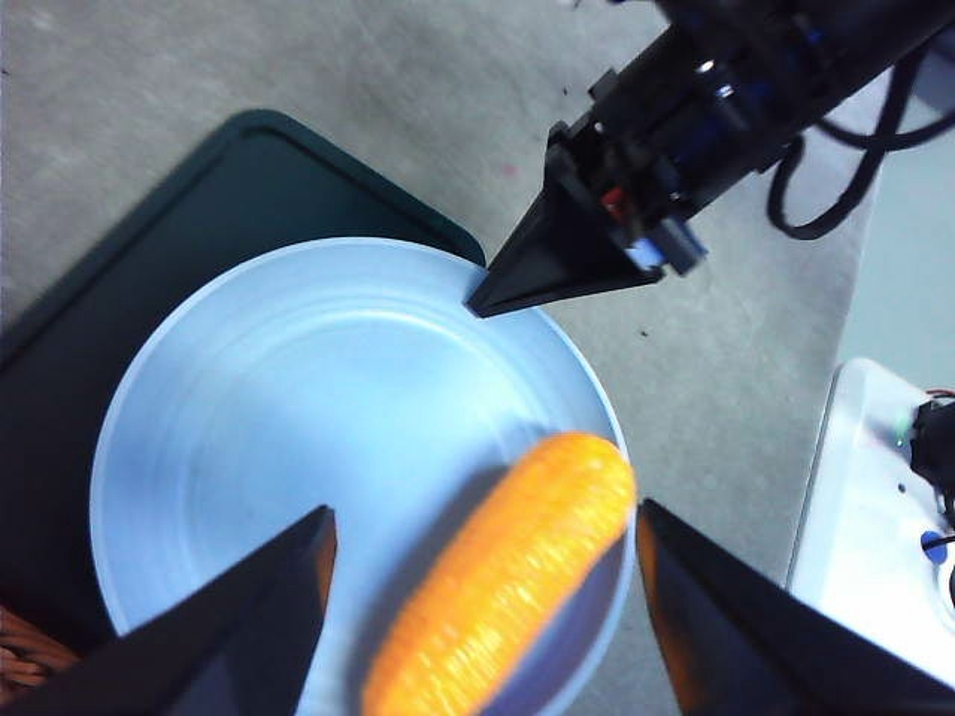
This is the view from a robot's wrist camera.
how much do i slide the jaws over and up or down so they're lined up on the corn
Measure in inches. Answer in a sentence. Along its own axes, the gripper should go toward the corn by 0.1in right and 3.5in down.
Along the approach axis only, how far from the fingertips to the corn, in inches? Answer in a sentence. Only counting the approach direction, the corn is forward of the fingertip plane by 3.6in.
